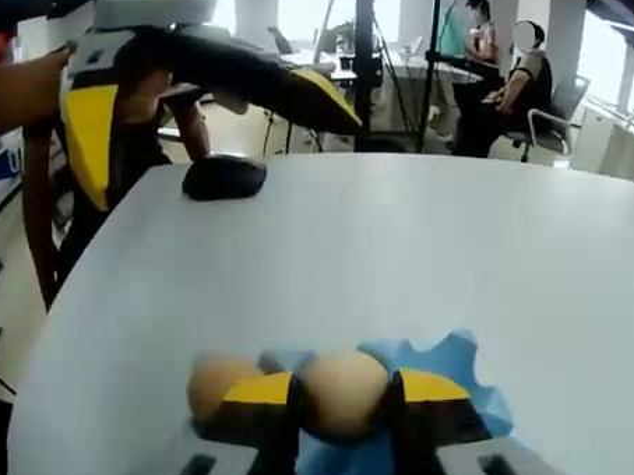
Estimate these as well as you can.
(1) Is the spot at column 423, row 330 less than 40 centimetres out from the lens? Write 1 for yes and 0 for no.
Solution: 1
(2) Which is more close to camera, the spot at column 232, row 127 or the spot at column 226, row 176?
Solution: The spot at column 226, row 176.
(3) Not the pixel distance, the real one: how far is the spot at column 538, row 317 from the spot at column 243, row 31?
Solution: Approx. 437.1 centimetres.
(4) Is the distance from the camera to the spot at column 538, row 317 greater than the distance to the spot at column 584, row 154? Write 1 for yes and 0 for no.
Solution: 0
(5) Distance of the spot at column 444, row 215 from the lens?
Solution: Approx. 27.3 centimetres.
